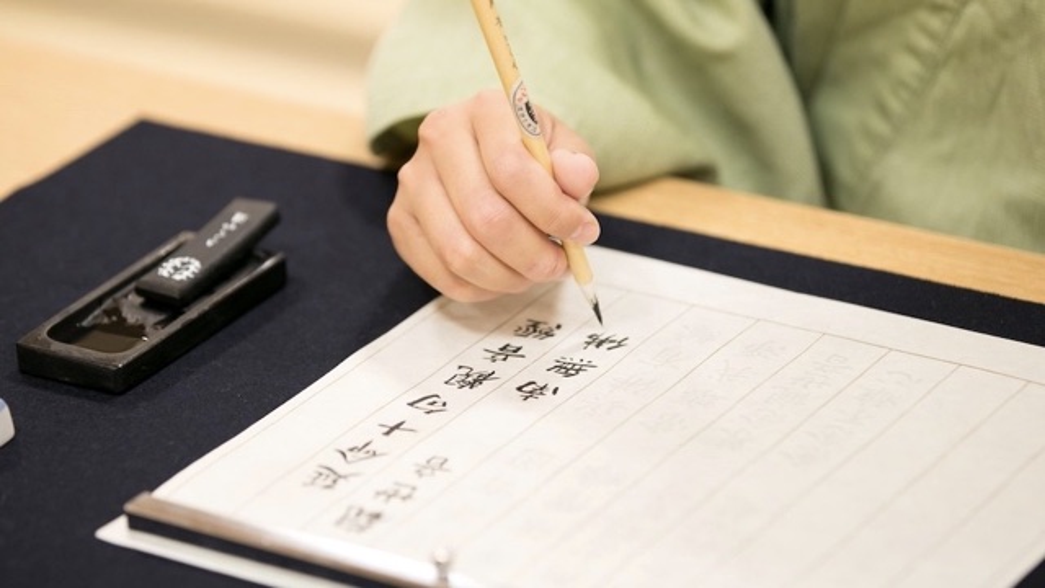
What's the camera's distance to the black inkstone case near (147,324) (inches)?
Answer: approx. 36.2 in
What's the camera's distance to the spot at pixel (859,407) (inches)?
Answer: approx. 33.7 in
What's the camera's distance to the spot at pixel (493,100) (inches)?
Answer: approx. 36.8 in
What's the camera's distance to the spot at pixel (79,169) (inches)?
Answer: approx. 42.4 in
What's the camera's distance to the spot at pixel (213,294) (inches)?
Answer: approx. 36.8 in
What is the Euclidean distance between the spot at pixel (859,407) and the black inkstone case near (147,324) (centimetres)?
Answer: approx. 28.9 cm
